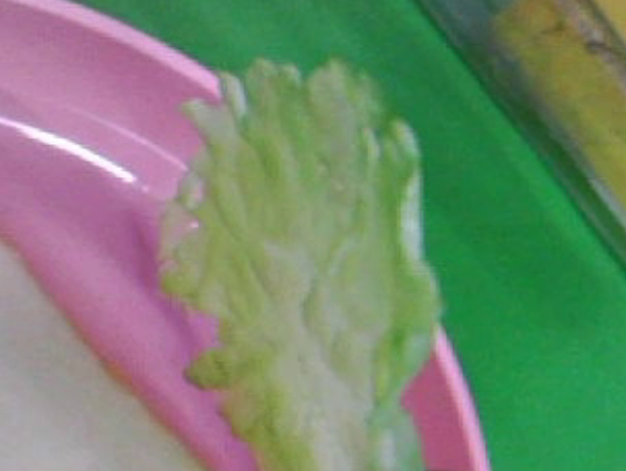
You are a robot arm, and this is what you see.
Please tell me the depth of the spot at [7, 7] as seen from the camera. 7.2 inches
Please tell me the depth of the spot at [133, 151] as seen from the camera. 8.0 inches
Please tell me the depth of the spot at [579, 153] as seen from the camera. 9.6 inches
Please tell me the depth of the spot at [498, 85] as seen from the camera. 10.1 inches
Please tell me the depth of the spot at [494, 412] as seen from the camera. 9.4 inches
